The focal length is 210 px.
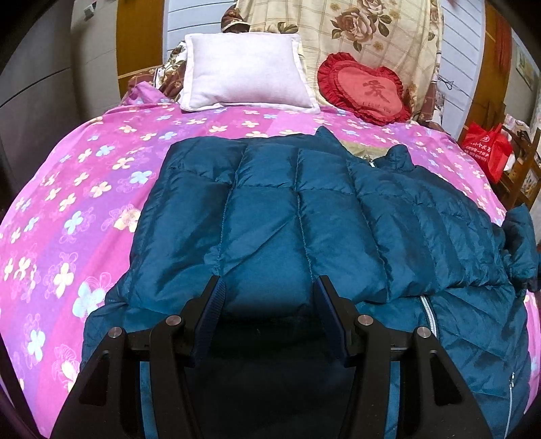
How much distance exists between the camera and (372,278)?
12.3cm

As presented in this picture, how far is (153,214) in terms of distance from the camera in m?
0.140

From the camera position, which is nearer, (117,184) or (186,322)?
(186,322)

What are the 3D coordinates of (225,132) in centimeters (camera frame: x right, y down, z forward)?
(-8.9, -18.2, 36.8)

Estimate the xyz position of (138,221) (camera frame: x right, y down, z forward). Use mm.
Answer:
(-104, -4, 140)

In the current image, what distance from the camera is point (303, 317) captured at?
119mm

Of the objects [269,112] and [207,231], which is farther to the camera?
[269,112]

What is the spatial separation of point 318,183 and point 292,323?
0.125 meters

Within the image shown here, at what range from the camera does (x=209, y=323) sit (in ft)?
0.285

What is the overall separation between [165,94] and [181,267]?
0.740 meters

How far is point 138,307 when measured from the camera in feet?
0.361

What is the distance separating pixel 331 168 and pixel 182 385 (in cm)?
21.4

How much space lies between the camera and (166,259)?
0.401 ft

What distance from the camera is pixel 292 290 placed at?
0.395ft

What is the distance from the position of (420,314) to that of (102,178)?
445 millimetres

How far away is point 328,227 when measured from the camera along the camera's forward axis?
150 mm

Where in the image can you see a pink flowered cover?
(68, 203)

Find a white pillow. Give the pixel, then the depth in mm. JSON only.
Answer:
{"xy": [243, 71], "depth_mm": 478}

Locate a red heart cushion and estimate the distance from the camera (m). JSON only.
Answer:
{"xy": [365, 89], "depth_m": 0.650}

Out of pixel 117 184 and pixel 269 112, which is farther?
pixel 269 112

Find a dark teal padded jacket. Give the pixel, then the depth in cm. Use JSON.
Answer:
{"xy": [304, 209], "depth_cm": 16.5}
